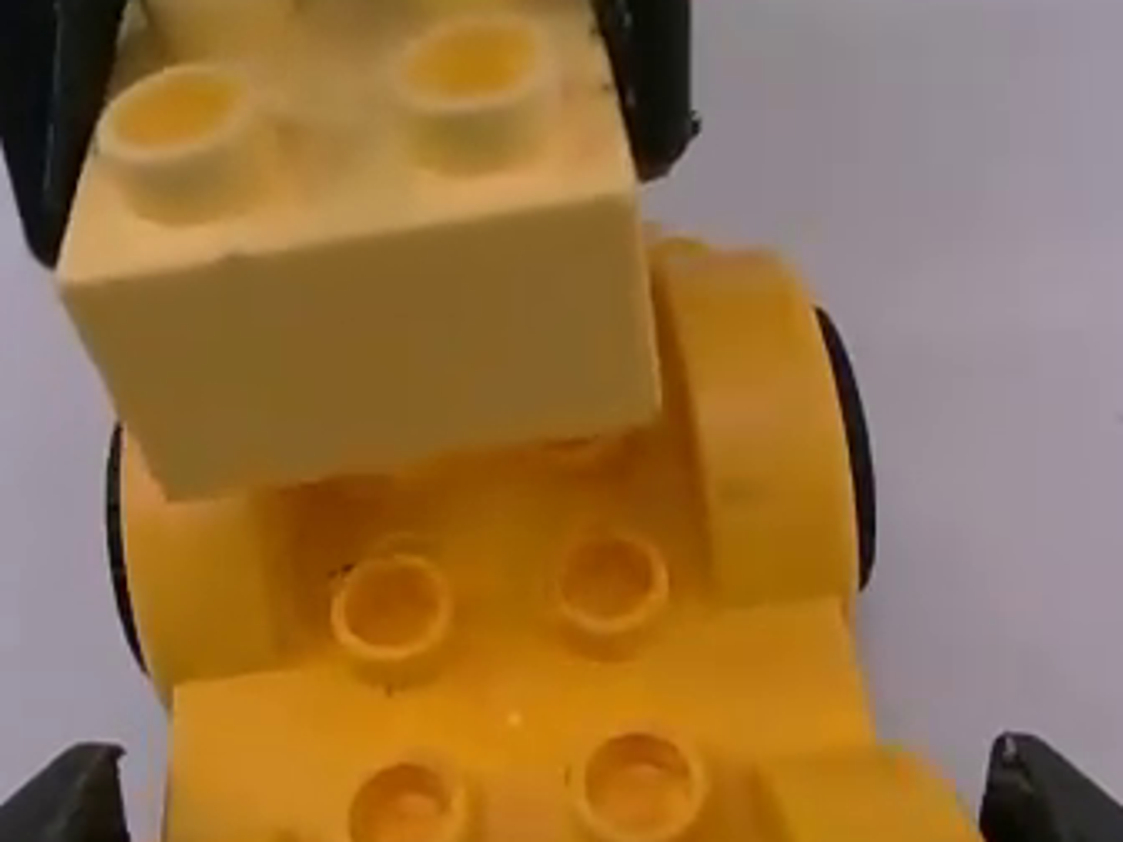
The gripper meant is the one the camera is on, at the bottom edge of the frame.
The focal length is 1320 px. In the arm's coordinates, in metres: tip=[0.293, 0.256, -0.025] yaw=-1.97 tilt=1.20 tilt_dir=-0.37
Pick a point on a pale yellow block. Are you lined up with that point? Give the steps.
Pale yellow block: pixel (406, 342)
Where the gripper would land, going straight down: (568, 820)
Error right in the picture ≈ -0.007 m
Error up in the picture ≈ 0.014 m
Picture right, in the arm's axes = (cos(yaw), sin(yaw)) = (cos(-1.97), sin(-1.97)) = (-0.389, -0.921)
Picture up, in the arm's axes = (-sin(yaw), cos(yaw)) = (0.921, -0.389)
Move = error right × picture right + error up × picture up = -0.007 × (-0.389, -0.921) + 0.014 × (0.921, -0.389) = (0.016, 0.001) m
Goal = tip + move = (0.293, 0.256) + (0.016, 0.001) = (0.309, 0.257) m
Distance to move = √(0.016² + 0.001²) = 0.016 m
Lined up (within 0.02 m)? 0.016 < 0.02, so yes
